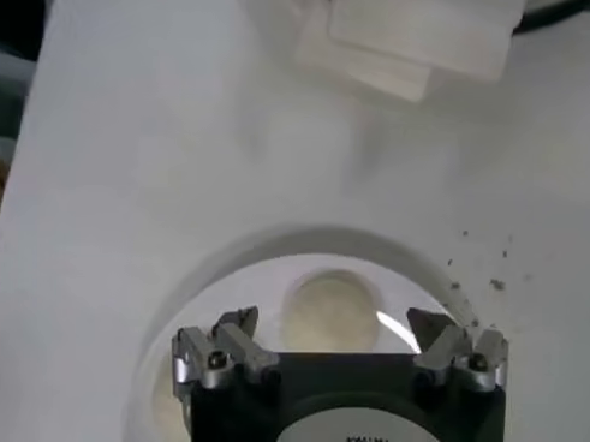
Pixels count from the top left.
Along the camera's viewing axis, the spot at pixel (x=429, y=231) is 0.359 m out.
distance from the spot at pixel (x=218, y=248) to the spot at pixel (x=190, y=57) is roughly 0.171 m
The depth of the spot at pixel (x=55, y=233) is 0.351 m.
In this image, the depth of the spot at pixel (x=564, y=266) is roughly 0.360 m.
